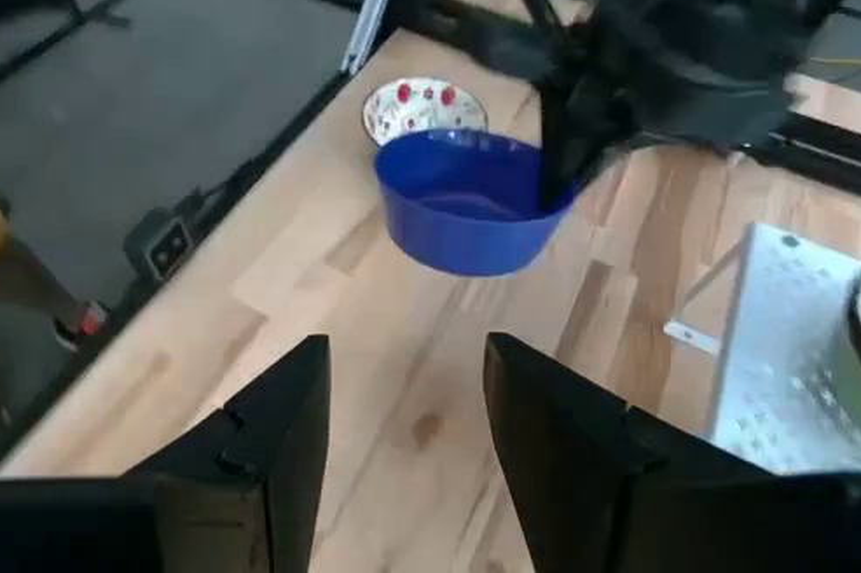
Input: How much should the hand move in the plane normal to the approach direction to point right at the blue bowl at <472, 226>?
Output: 4.4 cm right, 2.6 cm down.
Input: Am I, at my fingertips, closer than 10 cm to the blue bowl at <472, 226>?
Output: No.
